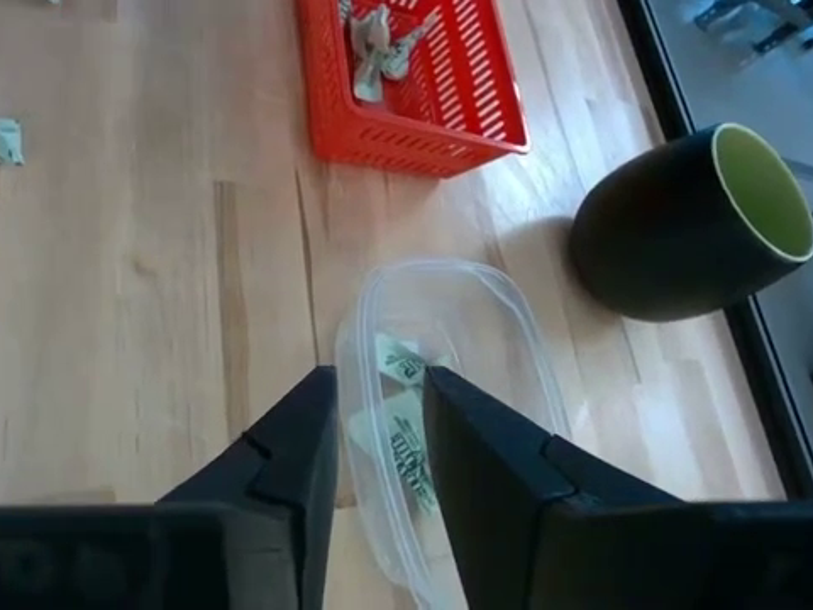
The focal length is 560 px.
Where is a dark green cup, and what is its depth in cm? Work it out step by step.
Location: (691, 231)
Endpoints: (653, 149), (723, 307)
Size in the image = √((723 - 653)² + (307 - 149)²) = 173 px
Actual size ≈ 9.6 cm
Distance from the camera = focal length × actual size / size in the image = 560 × 9.6 / 173 = 31.1 cm
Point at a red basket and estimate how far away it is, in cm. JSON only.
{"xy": [409, 146], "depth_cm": 28.2}
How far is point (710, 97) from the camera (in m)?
2.583
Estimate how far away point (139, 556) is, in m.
0.036
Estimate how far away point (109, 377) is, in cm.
21.3
